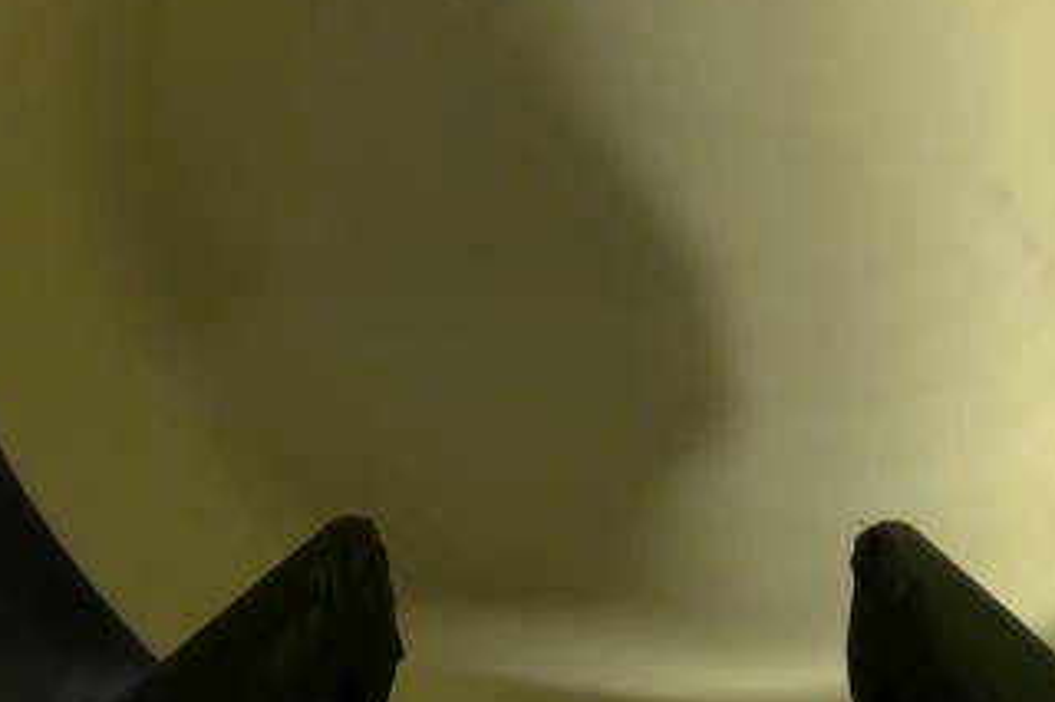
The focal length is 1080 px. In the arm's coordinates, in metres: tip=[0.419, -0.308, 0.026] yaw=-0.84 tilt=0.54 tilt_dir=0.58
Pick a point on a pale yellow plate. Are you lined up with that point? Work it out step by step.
Pale yellow plate: at (726, 84)
Going straight down, the gripper lands at: (581, 529)
Error right in the picture ~ 0.016 m
Error up in the picture ~ 0.050 m
Picture right, in the arm's axes = (cos(yaw), sin(yaw)) = (cos(-0.84), sin(-0.84)) = (0.667, -0.745)
Picture up, in the arm's axes = (-sin(yaw), cos(yaw)) = (0.745, 0.667)
Move = error right * picture right + error up * picture up = 0.016 * (0.667, -0.745) + 0.050 * (0.745, 0.667) = (0.048, 0.021) m
Goal = tip + move = (0.419, -0.308) + (0.048, 0.021) = (0.467, -0.287) m
Length of the move = sqrt(0.048**2 + 0.021**2) = 0.052 m
Lined up (within 0.02 m)? 0.052 >= 0.02, so no
